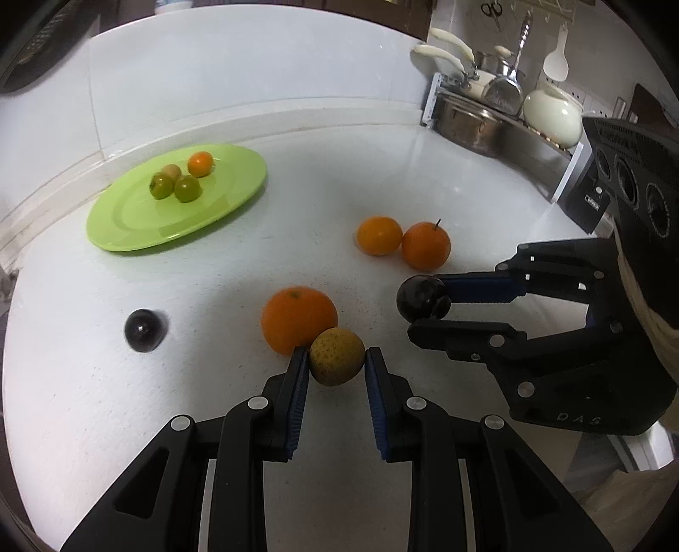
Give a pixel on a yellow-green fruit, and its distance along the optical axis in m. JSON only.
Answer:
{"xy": [336, 362], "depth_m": 0.112}

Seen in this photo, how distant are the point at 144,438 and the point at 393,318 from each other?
17.7 cm

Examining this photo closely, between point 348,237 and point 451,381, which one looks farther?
point 348,237

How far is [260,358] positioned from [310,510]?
9.1cm

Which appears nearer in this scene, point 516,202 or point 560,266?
point 560,266

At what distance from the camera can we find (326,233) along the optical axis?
0.222 metres

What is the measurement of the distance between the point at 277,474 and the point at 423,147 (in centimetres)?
53.8

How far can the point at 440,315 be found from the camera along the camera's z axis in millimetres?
135

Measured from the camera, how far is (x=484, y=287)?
0.132 meters

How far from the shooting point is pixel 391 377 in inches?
3.75

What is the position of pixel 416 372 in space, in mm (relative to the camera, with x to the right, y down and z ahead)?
(49, 52, 150)

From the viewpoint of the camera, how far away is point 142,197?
0.748 ft

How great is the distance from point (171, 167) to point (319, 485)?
0.326 m

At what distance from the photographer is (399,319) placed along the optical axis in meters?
0.174

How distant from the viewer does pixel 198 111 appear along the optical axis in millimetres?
284

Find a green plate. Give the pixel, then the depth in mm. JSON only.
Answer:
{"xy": [140, 229], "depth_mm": 192}

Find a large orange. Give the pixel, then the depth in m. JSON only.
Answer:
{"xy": [298, 319], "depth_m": 0.127}

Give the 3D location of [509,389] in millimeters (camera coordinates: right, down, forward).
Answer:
(66, 39, 79)

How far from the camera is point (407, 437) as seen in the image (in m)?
0.067

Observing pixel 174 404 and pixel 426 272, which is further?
pixel 426 272
